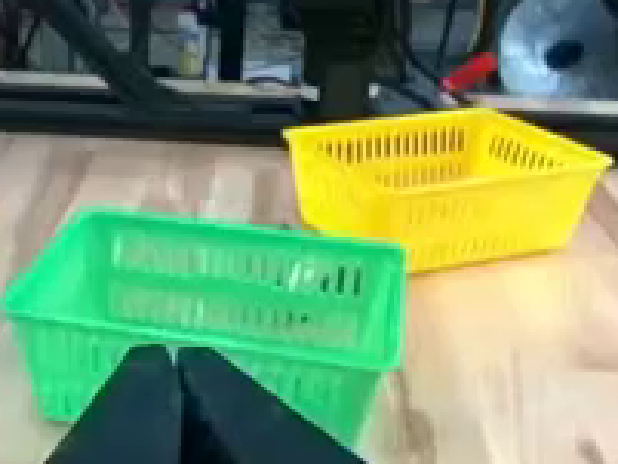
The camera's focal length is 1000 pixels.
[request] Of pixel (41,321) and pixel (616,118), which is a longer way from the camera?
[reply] Pixel (616,118).
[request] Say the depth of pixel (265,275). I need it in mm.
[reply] 466 mm.
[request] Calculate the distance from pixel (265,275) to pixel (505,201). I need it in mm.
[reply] 168 mm.
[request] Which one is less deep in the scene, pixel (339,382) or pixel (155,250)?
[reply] Pixel (339,382).
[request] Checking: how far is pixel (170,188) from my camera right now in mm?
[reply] 662 mm.
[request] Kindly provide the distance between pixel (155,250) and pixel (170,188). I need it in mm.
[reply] 200 mm.
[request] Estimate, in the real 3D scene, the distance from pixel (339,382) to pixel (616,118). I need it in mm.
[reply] 539 mm.
